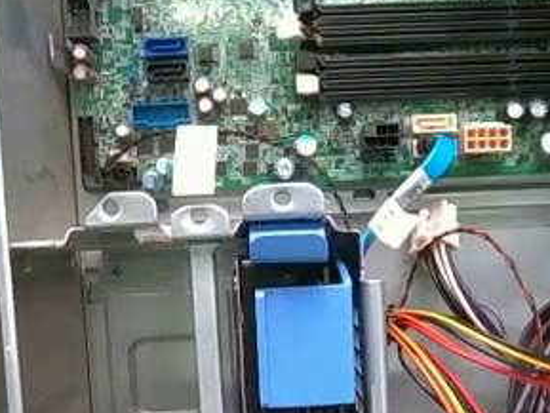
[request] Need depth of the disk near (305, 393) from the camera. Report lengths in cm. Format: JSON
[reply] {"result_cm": 16.0}
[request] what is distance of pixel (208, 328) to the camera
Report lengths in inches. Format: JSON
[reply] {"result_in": 6.4}
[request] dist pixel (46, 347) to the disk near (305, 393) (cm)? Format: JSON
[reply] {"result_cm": 12.6}
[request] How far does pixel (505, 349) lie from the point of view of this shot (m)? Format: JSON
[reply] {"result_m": 0.238}
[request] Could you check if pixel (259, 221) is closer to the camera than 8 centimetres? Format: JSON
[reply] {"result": false}
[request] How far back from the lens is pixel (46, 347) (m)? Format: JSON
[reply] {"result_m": 0.253}
